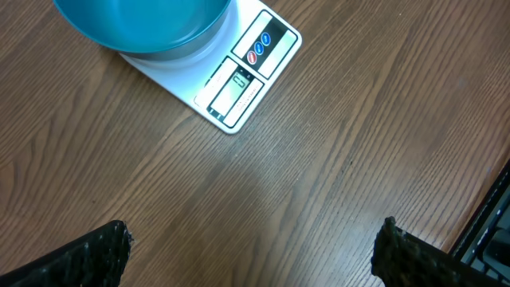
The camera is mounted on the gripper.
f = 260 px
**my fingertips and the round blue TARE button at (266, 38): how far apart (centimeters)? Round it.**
27 centimeters

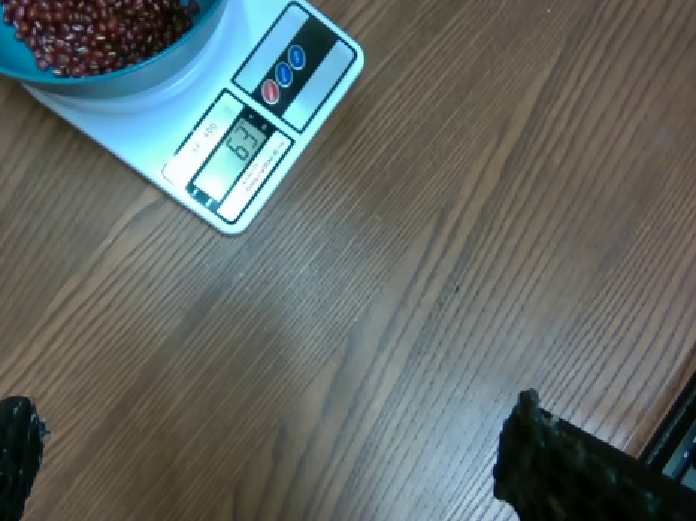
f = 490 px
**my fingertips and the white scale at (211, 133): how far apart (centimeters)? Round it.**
23 centimeters

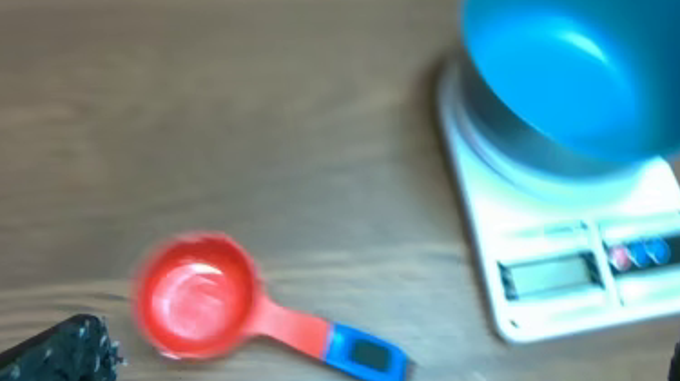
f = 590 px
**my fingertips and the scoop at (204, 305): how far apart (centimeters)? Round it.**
26 centimeters

